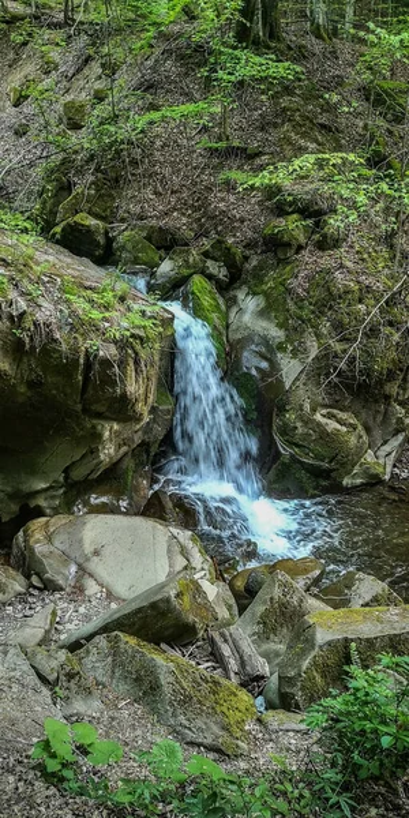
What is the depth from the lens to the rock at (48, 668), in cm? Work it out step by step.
Opposite edges: (26, 651), (63, 663)
True span across the view ≈ 23.3 cm
Apparent span = √((63 − 26)² + (663 − 651)²) = 39 px
Focal length ≈ 570 px
Depth = focal length × true span ÷ apparent span = 570 × 23.3 ÷ 39 = 340.5 cm
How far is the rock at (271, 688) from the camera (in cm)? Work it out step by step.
Opposite edges: (271, 674), (274, 710)
True span across the view ≈ 24.6 cm
Apparent span = √((274 − 271)² + (710 − 674)²) = 36 px
Depth = focal length × true span ÷ apparent span = 570 × 24.6 ÷ 36 = 389.5 cm
